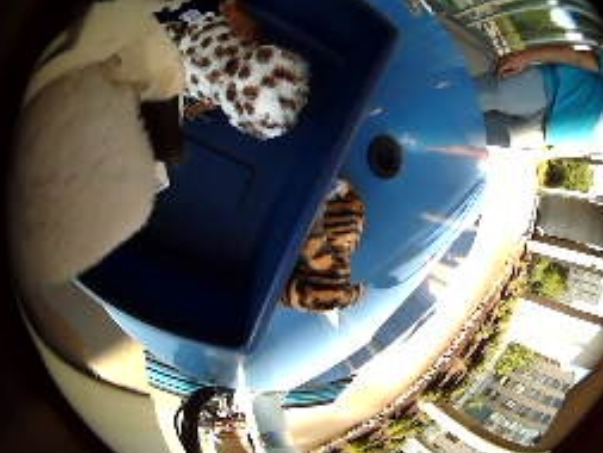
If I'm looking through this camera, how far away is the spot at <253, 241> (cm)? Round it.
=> 23 cm, roughly.
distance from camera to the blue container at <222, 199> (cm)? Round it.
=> The camera is 20 cm from the blue container at <222, 199>.
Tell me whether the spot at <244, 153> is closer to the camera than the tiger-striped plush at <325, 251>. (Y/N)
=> N
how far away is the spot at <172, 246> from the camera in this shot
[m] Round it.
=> Somewhere near 0.20 m.
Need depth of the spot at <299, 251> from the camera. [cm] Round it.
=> That's 15 cm.
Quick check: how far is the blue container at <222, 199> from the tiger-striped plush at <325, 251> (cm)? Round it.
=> Looks like 13 cm.
